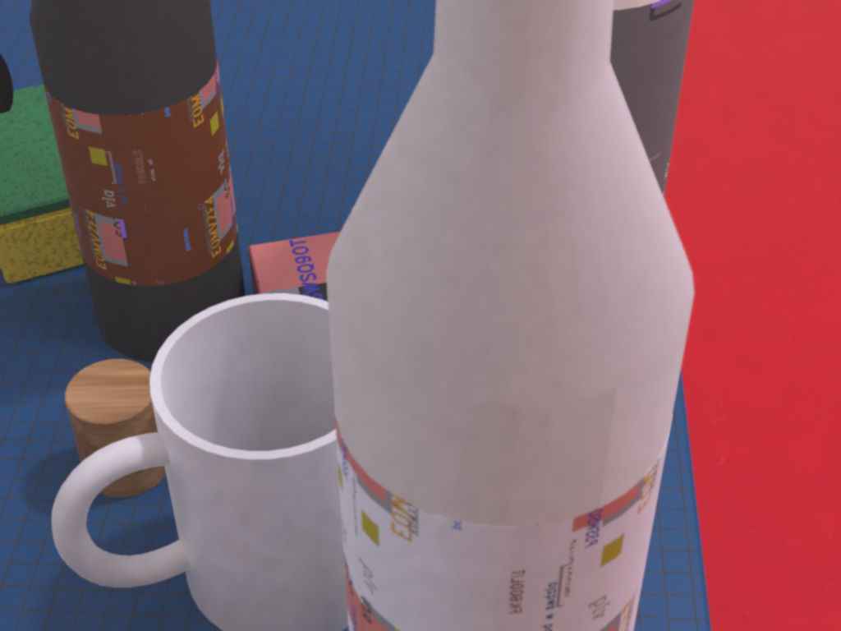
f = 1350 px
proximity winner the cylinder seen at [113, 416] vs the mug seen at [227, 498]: The mug
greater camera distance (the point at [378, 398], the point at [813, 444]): The point at [813, 444]
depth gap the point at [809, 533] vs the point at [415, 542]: 129.2cm
